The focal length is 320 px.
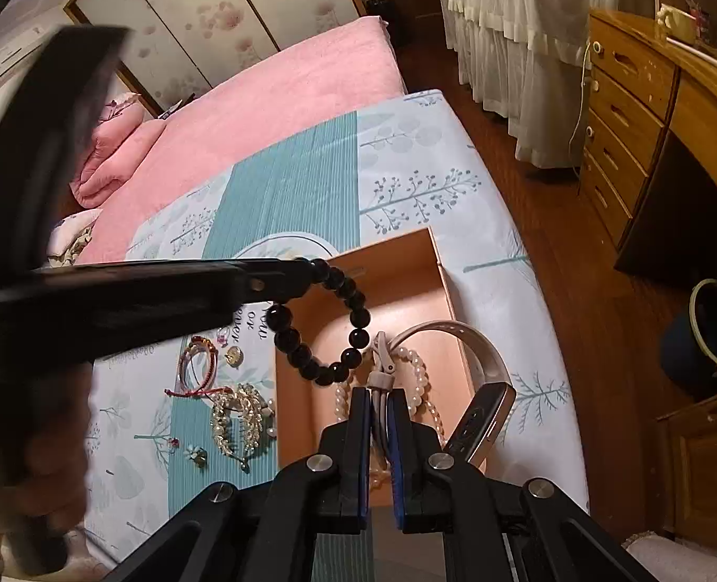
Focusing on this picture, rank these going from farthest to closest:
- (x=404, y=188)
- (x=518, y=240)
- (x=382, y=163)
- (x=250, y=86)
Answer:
1. (x=250, y=86)
2. (x=382, y=163)
3. (x=404, y=188)
4. (x=518, y=240)

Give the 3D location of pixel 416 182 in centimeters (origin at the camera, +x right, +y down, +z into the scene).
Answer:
(6.0, -11.5, 32.4)

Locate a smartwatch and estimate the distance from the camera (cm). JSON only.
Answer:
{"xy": [483, 423], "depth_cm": 11.3}

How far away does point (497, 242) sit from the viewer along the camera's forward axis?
25.6 cm

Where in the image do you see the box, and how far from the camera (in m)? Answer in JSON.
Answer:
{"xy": [404, 270], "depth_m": 0.256}

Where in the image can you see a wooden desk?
[677, 133]

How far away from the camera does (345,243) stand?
31.6 cm

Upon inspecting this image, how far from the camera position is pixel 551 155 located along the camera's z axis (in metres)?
0.948

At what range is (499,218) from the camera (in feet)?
0.878

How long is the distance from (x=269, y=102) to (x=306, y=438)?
1.126 meters

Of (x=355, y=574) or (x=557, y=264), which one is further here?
(x=557, y=264)

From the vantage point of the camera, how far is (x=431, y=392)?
215 millimetres

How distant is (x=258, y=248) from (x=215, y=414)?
0.191m

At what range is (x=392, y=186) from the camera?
33.4 centimetres

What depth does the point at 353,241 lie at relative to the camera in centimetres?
31.3

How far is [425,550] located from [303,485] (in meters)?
0.166

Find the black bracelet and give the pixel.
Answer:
[309,354]

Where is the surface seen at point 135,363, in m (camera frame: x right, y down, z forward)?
(-0.314, 0.093, 0.364)

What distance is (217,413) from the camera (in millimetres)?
266

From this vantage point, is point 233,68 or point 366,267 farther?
point 233,68

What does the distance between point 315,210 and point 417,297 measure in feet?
0.563

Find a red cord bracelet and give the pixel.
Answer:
(198, 365)

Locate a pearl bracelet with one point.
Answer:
[417, 365]
